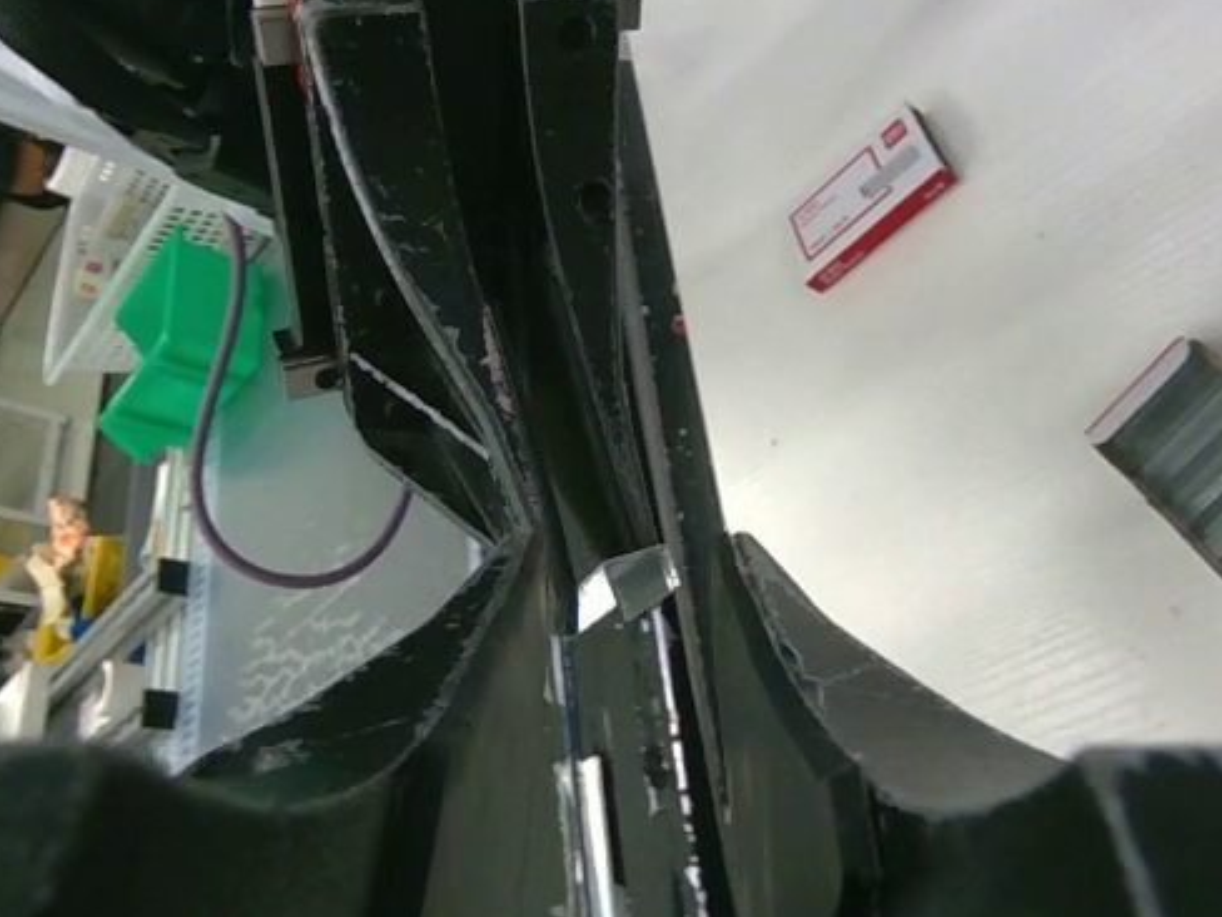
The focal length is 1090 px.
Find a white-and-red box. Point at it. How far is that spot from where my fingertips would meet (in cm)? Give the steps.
Where the fingertips would meet: pixel (626, 552), depth ≈ 15.0 cm
White-and-red box: pixel (897, 176), depth ≈ 39.7 cm
Forward = object depth - fingertip depth = 39.7 - 15.0 = 24.7 cm
Right of the fingertips ≈ 9.7 cm
Down from the fingertips ≈ -11.0 cm
Distance = √(forward² + right² + down²) = √(24.7² + 9.7² + (-11.0)²) = 28.7 cm
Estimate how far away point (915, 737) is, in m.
0.078
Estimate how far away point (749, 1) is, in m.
0.512
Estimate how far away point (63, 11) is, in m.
0.246
